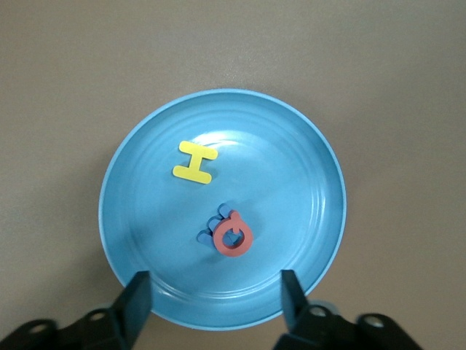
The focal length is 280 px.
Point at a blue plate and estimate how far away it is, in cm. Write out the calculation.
Position in the image: (292, 189)
Edges: (133, 129), (313, 288)
Apparent size = √((313 - 133)² + (288 - 129)²) = 240 px
Real size ≈ 19.5 cm
Distance = focal length · real size / apparent size = 280 · 19.5 / 240 = 22.8 cm
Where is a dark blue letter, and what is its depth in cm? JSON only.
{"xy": [212, 225], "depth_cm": 23.7}
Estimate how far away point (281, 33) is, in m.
0.23
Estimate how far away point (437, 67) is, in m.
0.26
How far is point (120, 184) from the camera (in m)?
0.22
